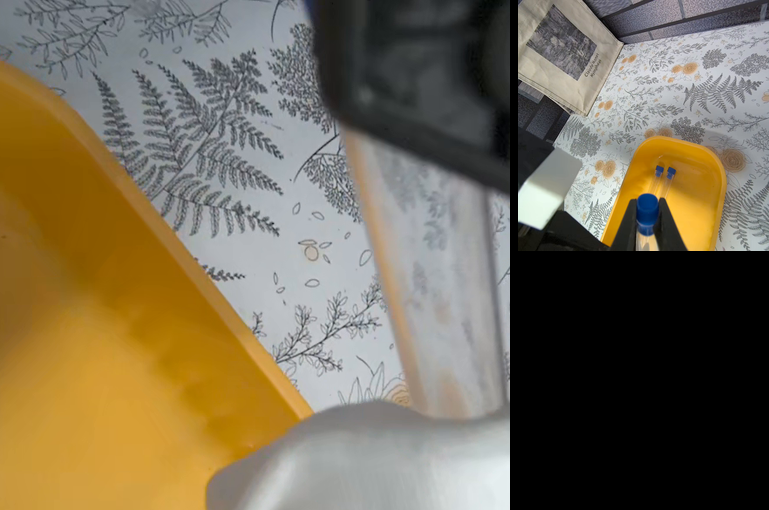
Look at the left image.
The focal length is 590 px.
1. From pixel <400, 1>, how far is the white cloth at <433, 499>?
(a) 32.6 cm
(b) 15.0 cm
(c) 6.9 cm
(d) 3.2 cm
c
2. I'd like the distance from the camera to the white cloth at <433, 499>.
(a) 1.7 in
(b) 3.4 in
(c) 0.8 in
b
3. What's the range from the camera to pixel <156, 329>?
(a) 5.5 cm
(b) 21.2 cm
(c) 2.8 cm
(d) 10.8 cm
b
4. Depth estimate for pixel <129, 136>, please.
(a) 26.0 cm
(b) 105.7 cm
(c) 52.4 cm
a
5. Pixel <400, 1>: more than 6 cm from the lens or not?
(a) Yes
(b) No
b
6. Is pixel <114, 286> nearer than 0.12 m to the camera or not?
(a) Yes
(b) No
b
